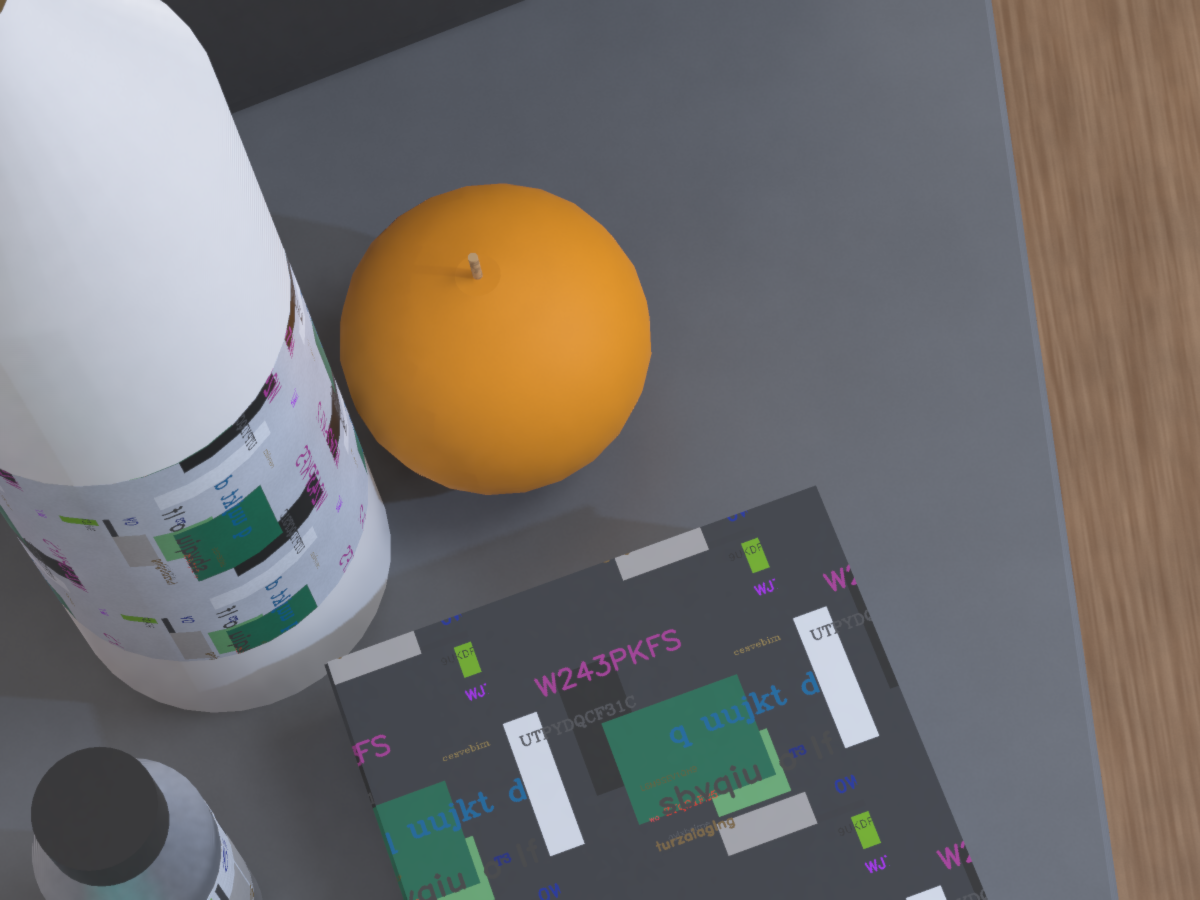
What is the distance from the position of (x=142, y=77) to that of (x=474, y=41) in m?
0.30

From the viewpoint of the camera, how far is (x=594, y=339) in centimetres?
85.8

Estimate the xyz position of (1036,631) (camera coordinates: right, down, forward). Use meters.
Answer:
(0.114, 0.047, 0.883)

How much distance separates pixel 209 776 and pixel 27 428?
18.7 centimetres

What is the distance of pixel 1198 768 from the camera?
70.62 inches

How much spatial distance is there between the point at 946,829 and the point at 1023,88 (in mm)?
1189

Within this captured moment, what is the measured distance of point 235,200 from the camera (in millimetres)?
708

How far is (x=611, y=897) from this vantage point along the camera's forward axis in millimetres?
828

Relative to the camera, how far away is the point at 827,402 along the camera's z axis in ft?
3.00

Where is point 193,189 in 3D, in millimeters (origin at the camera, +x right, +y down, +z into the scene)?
(-83, -53, 687)

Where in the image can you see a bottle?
(130, 834)

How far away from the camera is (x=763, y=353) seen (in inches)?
36.29

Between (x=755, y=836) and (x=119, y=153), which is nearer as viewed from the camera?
(x=119, y=153)

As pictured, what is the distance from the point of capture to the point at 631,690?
33.42 inches

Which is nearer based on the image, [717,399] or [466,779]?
[466,779]

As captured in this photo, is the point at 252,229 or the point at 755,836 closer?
the point at 252,229

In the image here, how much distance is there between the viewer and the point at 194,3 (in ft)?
2.94

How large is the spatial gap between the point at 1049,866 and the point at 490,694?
0.487 ft
